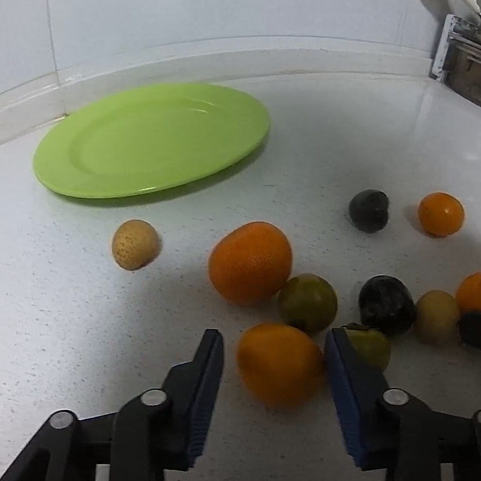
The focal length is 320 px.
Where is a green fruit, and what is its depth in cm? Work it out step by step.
Location: (308, 303)
Endpoints: (281, 290), (335, 314)
Apparent size = √((335 - 281)² + (314 - 290)²) = 59 px
Actual size ≈ 2.7 cm
Distance = focal length · actual size / apparent size = 320 · 2.7 / 59 = 14.6 cm
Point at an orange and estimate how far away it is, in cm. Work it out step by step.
Location: (250, 266)
Endpoints: (216, 289), (287, 239)
Apparent size = √((287 - 216)² + (289 - 239)²) = 87 px
Actual size ≈ 4.0 cm
Distance = focal length · actual size / apparent size = 320 · 4.0 / 87 = 14.7 cm
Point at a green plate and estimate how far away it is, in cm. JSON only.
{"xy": [148, 139], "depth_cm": 26.2}
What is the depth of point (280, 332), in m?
0.120
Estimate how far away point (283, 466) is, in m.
0.109
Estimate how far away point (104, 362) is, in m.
0.131
